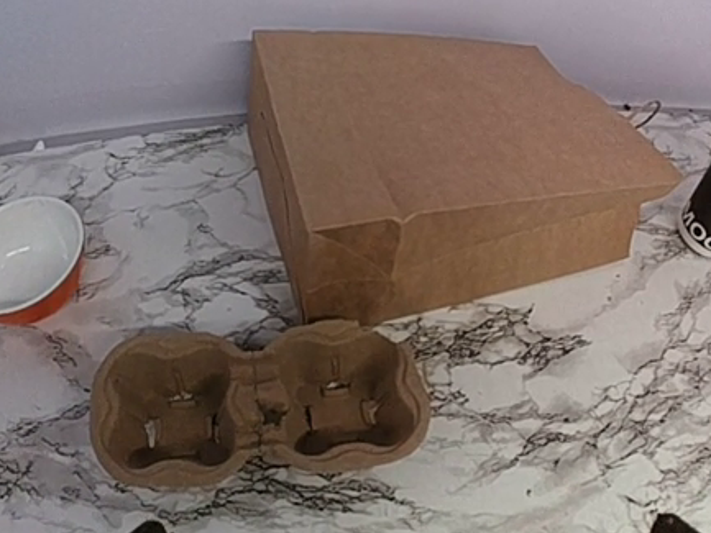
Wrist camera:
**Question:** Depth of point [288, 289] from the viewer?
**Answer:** 44.1 centimeters or so.

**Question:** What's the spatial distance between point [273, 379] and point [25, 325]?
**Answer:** They're about 22.6 centimeters apart.

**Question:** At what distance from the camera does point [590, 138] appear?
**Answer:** Looks like 41.0 centimeters.

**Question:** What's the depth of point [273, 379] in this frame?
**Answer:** 34.9 centimeters from the camera.

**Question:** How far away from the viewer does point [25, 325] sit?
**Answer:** 40.0 centimeters.

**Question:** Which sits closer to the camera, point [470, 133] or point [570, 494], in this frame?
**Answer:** It looks like point [570, 494] is nearer.

